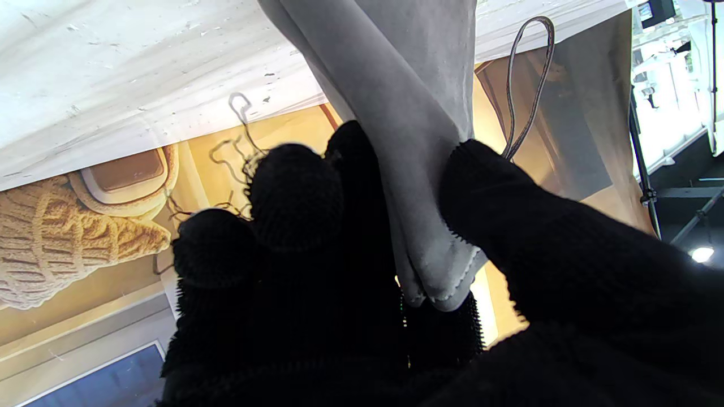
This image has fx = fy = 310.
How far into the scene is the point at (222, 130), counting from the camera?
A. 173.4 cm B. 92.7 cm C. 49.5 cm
C.
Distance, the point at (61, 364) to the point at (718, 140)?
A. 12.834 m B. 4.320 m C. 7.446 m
B.
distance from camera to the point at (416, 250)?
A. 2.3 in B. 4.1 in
B.
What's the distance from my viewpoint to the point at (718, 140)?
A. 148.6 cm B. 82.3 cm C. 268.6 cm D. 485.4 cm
C.
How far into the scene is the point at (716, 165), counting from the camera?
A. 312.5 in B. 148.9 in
B.
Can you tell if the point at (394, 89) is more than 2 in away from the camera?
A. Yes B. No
A.
